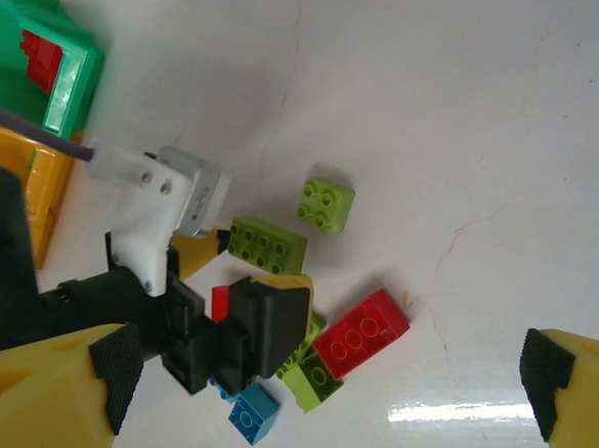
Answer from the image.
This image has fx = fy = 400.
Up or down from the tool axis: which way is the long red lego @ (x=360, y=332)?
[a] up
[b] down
b
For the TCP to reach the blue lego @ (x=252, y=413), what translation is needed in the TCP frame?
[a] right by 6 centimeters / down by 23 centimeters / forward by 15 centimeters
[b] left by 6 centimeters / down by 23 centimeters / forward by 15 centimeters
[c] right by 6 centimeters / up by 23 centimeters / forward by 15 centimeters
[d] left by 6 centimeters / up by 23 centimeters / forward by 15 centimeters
b
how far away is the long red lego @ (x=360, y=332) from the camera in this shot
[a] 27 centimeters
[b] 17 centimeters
a
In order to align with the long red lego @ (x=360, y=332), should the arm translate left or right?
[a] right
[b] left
a
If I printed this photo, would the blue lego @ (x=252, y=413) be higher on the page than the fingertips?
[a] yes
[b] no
b
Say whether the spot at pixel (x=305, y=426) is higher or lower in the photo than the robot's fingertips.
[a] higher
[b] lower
b
